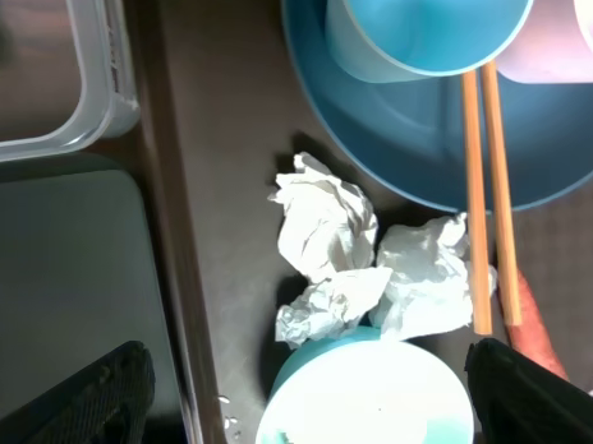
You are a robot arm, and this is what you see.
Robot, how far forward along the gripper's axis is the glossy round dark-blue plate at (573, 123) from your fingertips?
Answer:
0.159 m
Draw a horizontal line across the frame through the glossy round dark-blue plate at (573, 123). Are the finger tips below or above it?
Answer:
below
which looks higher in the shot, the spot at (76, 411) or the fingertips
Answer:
the fingertips
